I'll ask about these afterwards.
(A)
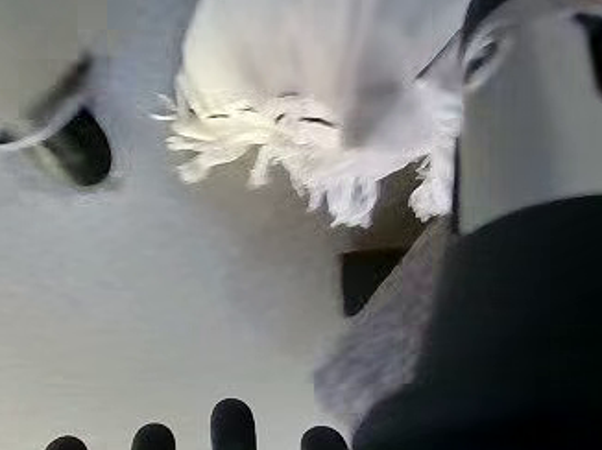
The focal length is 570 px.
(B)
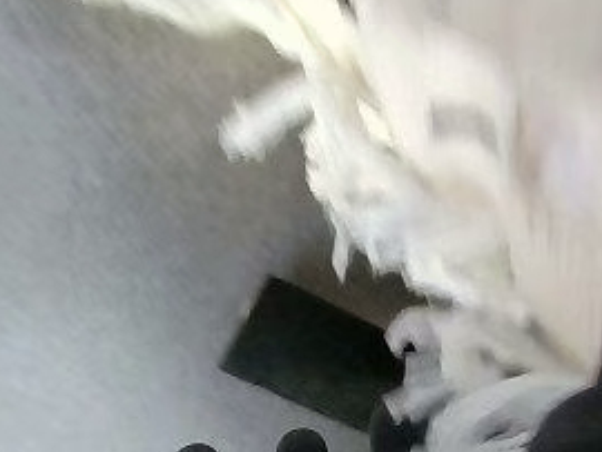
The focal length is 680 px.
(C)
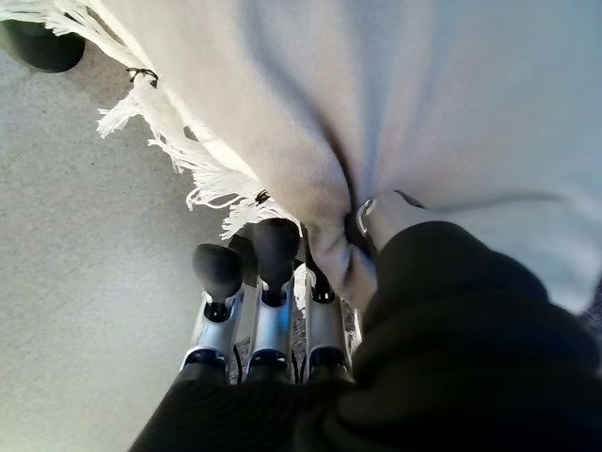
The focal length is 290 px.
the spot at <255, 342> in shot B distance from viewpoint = 42 cm
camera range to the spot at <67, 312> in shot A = 56 cm
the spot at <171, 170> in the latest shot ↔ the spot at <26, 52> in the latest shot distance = 15 cm
